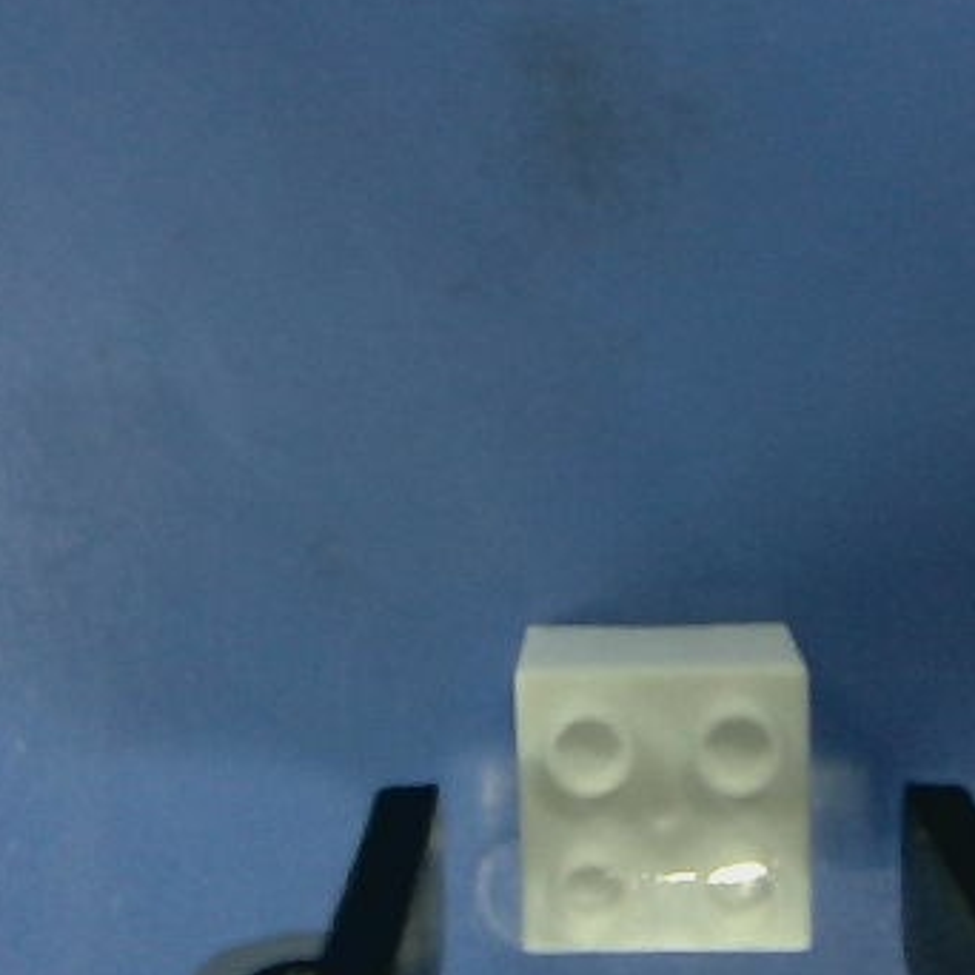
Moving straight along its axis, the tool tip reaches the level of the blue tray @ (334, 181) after 1.4cm.
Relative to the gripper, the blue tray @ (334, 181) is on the left.
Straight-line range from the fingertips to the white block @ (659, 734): 2.0cm.
